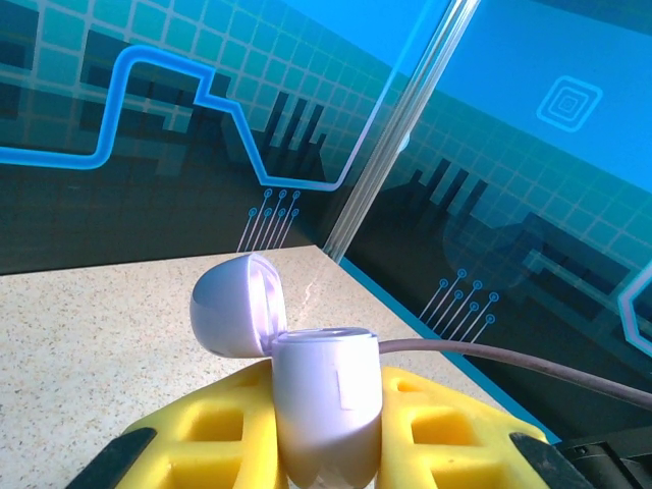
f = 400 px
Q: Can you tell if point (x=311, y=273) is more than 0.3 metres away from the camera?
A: yes
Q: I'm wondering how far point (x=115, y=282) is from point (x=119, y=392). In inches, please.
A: 7.0 inches
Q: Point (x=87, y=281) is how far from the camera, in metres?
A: 0.505 metres
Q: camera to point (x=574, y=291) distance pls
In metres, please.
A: 0.660 metres
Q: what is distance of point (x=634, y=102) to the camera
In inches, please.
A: 23.5 inches
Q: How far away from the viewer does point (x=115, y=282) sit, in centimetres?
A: 52.5 centimetres
